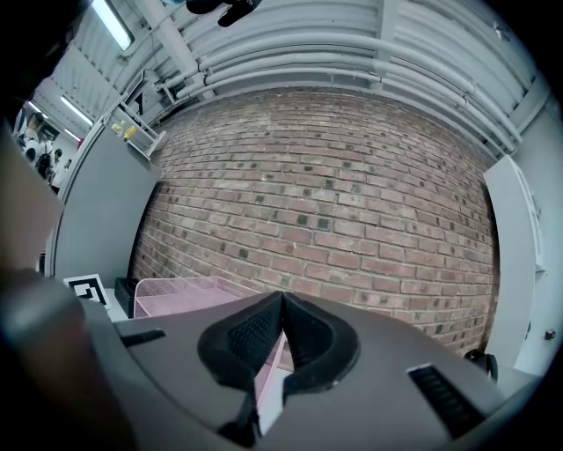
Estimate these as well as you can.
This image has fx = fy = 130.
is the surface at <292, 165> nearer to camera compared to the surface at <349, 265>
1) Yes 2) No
2
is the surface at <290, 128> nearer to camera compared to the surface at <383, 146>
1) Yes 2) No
2
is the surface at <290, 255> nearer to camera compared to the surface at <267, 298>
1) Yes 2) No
2
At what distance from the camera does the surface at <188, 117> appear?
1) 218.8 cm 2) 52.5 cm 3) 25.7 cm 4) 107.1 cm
4
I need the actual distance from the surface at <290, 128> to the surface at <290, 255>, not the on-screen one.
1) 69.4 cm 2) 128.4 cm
1
